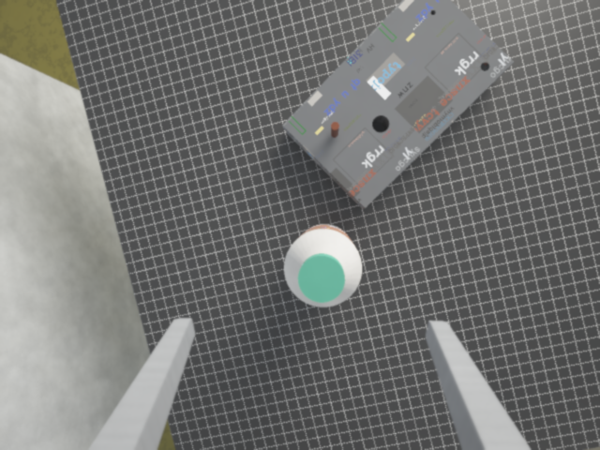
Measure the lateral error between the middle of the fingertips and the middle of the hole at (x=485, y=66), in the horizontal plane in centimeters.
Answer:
approx. 21.1 centimetres
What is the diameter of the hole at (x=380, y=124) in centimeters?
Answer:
approx. 1.5 centimetres
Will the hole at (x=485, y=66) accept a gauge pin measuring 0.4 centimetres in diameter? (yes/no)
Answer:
yes
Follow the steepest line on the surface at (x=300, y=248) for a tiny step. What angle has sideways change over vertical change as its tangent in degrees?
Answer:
approx. 31 deg
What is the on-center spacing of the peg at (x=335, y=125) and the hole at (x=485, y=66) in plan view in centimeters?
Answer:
approx. 13.9 centimetres
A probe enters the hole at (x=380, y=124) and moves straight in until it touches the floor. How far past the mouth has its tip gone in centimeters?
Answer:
approx. 2.7 centimetres
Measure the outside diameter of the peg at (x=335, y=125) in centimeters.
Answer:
approx. 0.7 centimetres
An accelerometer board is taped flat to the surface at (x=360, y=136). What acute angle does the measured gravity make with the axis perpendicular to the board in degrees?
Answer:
approx. 0 deg
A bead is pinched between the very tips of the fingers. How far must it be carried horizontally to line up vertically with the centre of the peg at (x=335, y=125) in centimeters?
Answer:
approx. 10.5 centimetres
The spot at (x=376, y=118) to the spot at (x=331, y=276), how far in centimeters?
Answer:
approx. 17.0 centimetres
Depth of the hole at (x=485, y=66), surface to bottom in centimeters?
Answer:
approx. 0.5 centimetres
